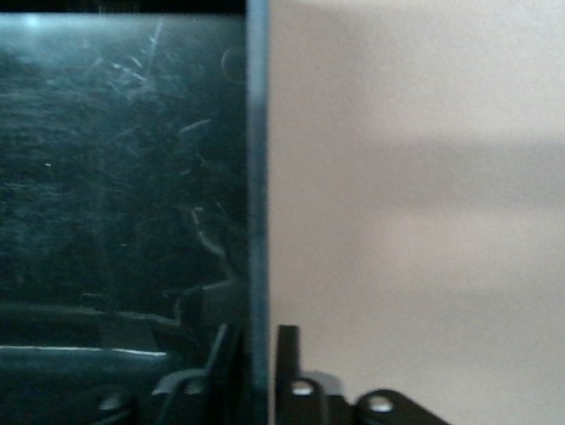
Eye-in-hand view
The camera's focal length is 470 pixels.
(1) what is distance of the surface at (36, 132) to the camera
Report lengths in centimeters.
Solution: roughly 19 cm
(2) Tell me whether the surface at (12, 389) is closer to the camera than the surface at (235, 344). Answer yes or no.
Solution: no
(3) So is the surface at (381, 140) further from the camera than 30 cm, would you say? Answer yes or no.
Solution: no
(4) Determine whether the surface at (152, 7) or the surface at (329, 162) is closer to the camera.
Solution: the surface at (152, 7)
(5) Need depth of the surface at (98, 356) from the camera. Report lengths in centimeters.
Solution: roughly 21 cm
(6) Calculate the distance from the surface at (152, 7) to the surface at (329, 162). Report lengths in centimeters.
Solution: roughly 9 cm
